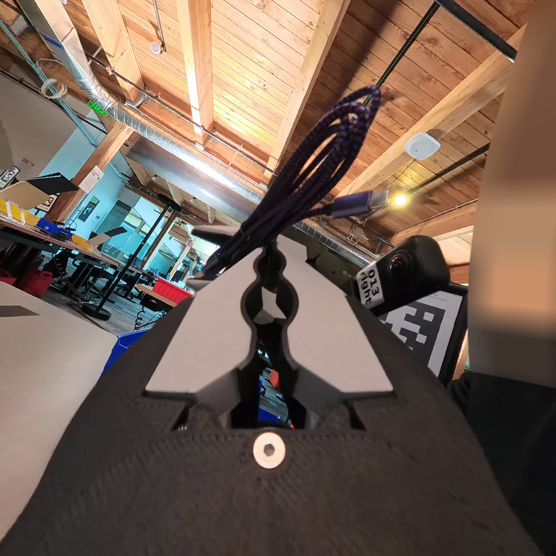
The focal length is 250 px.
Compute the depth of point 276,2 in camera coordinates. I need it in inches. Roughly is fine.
87 inches
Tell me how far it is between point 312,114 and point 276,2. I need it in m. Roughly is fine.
1.08 meters
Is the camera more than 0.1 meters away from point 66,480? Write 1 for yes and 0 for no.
0
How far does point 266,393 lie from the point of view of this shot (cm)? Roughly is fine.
390 centimeters
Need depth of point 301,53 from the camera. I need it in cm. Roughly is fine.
250 centimeters
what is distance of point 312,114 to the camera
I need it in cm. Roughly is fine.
309 centimeters
